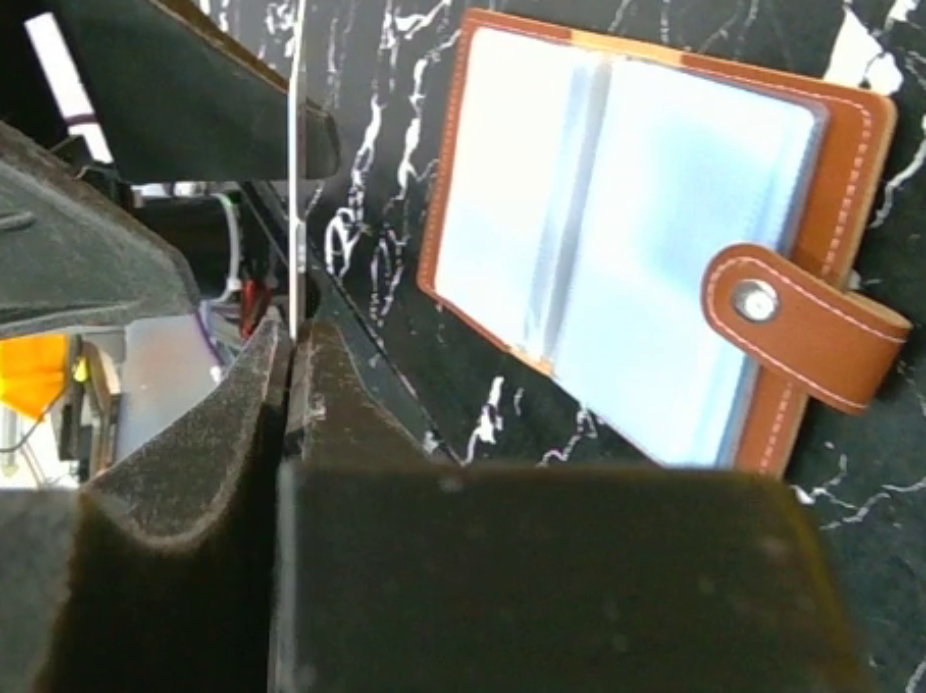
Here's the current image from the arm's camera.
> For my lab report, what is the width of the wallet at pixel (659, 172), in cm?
10.0 centimetres.
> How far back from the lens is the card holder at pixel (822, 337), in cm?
17.3 centimetres.
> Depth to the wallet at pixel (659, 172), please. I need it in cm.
22.3 centimetres.
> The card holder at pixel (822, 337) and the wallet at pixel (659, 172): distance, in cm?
6.3 centimetres.
